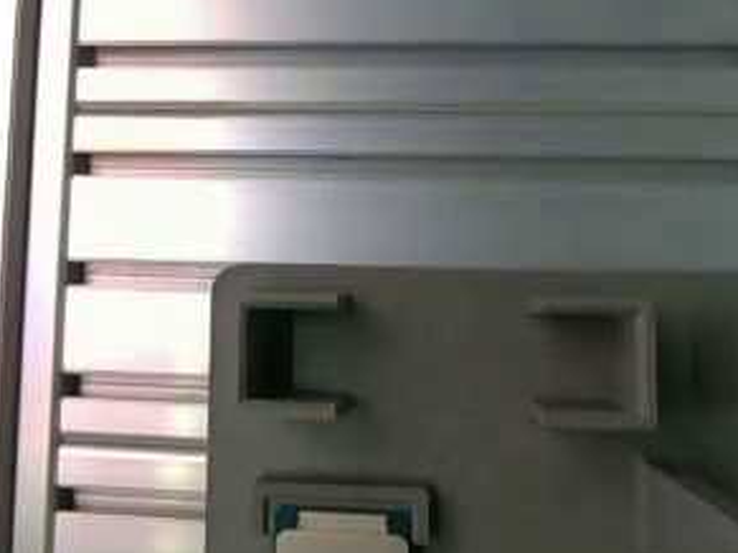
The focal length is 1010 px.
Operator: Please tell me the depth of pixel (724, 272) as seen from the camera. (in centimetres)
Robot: 35.1 cm
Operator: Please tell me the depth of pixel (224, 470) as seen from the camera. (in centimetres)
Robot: 34.3 cm
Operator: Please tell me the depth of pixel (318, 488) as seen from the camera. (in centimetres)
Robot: 34.3 cm
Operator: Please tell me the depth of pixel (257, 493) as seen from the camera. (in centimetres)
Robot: 33.9 cm
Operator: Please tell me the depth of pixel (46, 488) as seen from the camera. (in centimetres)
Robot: 35.0 cm
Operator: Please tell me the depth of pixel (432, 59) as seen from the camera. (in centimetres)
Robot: 34.8 cm
